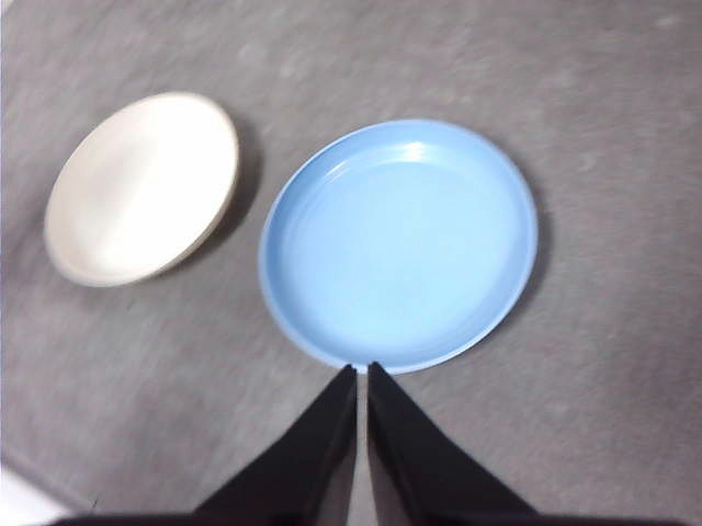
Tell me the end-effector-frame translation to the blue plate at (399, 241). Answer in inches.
1.2 right; 1.9 down; 9.8 forward
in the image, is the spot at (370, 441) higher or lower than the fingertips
Lower.
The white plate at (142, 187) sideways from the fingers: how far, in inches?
8.2 left
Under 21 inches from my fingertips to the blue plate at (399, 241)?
Yes.
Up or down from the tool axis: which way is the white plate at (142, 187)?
down
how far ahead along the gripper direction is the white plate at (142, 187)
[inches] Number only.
14.4
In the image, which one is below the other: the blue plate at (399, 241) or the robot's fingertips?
The robot's fingertips.
